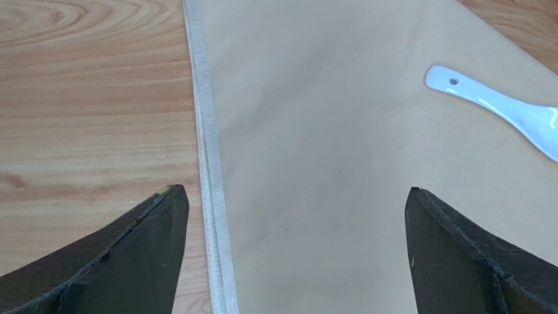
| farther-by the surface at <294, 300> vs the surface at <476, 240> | 9.8 inches |
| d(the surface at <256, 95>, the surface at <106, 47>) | 4.3 inches |
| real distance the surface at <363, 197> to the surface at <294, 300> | 3.2 inches |
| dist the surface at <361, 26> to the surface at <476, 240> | 11.7 inches |
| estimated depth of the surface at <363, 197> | 14.3 inches |
